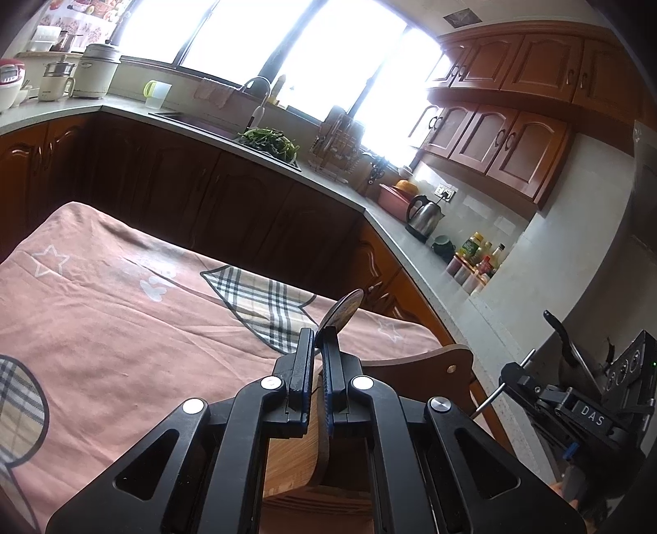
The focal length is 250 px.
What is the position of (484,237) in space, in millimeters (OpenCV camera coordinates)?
(865, -164, 1091)

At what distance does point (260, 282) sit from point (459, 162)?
116.1 centimetres

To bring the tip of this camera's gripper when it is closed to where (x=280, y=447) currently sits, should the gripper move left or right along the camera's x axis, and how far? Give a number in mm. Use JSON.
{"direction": "left", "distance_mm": 22}

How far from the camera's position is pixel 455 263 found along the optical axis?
1002 mm

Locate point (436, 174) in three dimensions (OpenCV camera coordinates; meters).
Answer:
(0.859, -0.678, 1.580)

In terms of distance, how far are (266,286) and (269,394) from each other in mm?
322

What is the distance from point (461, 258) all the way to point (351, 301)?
41.68 inches

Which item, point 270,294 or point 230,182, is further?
point 230,182

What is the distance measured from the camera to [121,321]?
0.204m

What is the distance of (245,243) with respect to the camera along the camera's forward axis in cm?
120.2

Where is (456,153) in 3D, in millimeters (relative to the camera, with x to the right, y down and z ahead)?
(721, -597, 1056)

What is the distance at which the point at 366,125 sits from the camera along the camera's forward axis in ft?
4.441

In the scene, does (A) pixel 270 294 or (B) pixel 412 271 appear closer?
(A) pixel 270 294

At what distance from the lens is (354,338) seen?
39.5 cm

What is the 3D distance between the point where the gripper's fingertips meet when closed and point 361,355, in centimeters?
26.6

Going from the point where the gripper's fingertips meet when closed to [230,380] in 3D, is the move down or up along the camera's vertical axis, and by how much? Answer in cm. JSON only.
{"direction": "down", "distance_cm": 7.7}

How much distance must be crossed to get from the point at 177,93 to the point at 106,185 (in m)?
0.740

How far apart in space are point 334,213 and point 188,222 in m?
0.701

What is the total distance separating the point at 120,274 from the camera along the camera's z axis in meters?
0.246

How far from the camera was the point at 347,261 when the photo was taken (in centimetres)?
115.7

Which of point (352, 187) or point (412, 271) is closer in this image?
point (412, 271)

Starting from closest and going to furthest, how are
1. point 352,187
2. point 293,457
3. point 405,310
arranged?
point 293,457 < point 405,310 < point 352,187

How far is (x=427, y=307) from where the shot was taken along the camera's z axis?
666 mm

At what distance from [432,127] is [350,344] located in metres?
1.501

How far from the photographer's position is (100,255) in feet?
0.797

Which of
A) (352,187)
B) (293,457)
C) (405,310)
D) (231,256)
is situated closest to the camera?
(293,457)

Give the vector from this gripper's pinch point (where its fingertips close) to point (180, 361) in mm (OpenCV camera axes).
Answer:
(-134, 57, 84)
